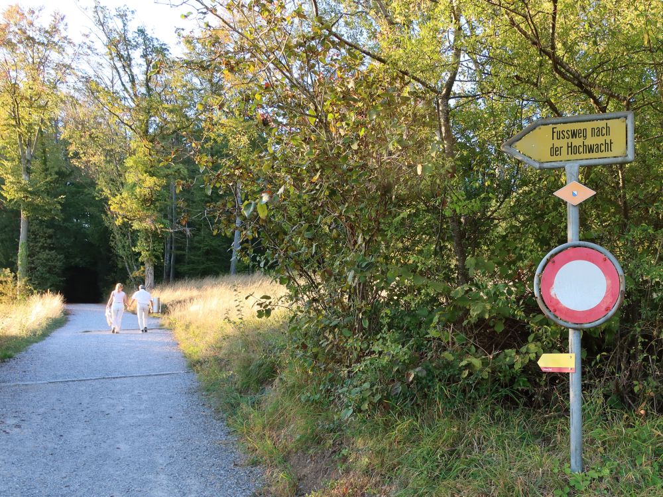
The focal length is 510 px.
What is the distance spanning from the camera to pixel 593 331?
376 centimetres

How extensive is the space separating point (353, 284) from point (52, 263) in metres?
41.4

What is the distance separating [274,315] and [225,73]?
511 centimetres

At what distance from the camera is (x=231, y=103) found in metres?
5.25

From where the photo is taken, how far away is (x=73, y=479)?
4203mm

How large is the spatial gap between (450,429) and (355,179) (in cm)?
203

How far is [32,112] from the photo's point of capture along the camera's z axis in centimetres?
2400

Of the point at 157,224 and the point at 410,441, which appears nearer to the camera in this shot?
the point at 410,441

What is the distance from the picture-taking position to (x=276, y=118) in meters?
4.91

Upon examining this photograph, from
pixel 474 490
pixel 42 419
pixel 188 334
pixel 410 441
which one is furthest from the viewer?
pixel 188 334

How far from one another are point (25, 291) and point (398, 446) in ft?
77.5

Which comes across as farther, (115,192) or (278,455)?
(115,192)

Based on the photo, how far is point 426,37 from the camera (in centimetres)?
416

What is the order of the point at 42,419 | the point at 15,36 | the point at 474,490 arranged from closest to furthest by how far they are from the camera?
1. the point at 474,490
2. the point at 42,419
3. the point at 15,36

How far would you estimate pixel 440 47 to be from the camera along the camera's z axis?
4223mm

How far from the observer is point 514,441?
3.52 meters

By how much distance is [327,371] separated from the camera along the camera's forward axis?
16.4 feet

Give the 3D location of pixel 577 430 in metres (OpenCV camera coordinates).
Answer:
(1.42, 1.05, 2.95)

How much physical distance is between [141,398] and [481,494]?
5250 millimetres

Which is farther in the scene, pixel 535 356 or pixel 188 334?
pixel 188 334

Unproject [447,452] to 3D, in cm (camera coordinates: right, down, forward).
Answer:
(81, 143, 358)

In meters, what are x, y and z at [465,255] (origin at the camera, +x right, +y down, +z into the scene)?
(1.23, 0.06, 4.69)

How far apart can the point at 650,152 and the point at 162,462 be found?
4824mm
